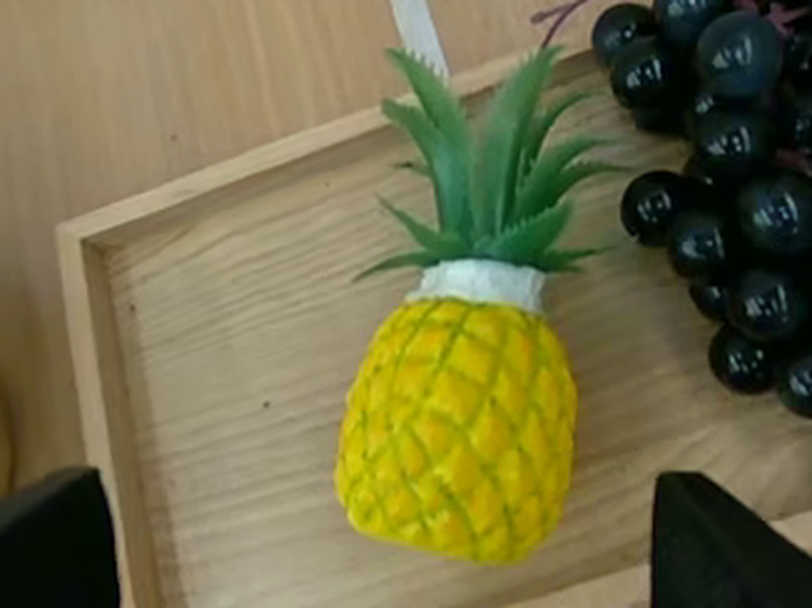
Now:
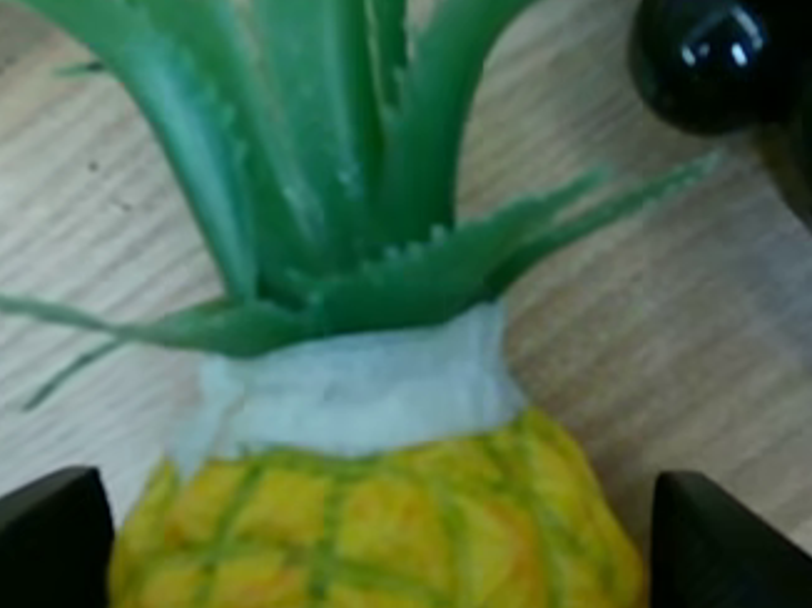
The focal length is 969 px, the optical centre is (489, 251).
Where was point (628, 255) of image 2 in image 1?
[611, 302]
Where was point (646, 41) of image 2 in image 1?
[627, 198]
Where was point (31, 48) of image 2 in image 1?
[374, 153]
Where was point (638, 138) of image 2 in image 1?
[629, 252]
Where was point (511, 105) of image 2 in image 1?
[576, 225]
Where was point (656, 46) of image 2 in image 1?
[630, 200]
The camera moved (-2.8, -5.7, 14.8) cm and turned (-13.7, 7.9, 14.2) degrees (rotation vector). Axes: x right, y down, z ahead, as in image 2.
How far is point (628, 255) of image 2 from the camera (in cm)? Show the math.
In image 1: (611, 302)
Lens distortion: small
With the camera's turn undone = (611, 302) rotated by (13.7, -7.9, -14.2) degrees = (458, 55)
Shift in y = 55 − 255 = -200 px
Pixels from centre = 55 − 251 = -196 px
Depth = (focal length × move down − pixels from centre × move ahead) / shift = (969 × (-5.7) − (-196) × 14.8) / (-200) = (-5523.3 − (-2900.8)) / (-200) = -2622.5 / (-200) = 13.1 cm
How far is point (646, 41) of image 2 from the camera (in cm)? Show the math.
In image 1: (627, 198)
Lens distortion: small
With the camera's turn undone = (627, 198) rotated by (13.7, -7.9, -14.2) degrees = (449, -56)
Shift in x = 449 − 646 = -197 px
Pixels from centre = 449 − 489 = -40 px
Depth = (focal length × move right − pixels from centre × move ahead) / shift = (969 × (-2.8) − (-40) × 14.8) / (-197) = (-2713.2 − (-592)) / (-197) = -2121.2 / (-197) = 10.8 cm
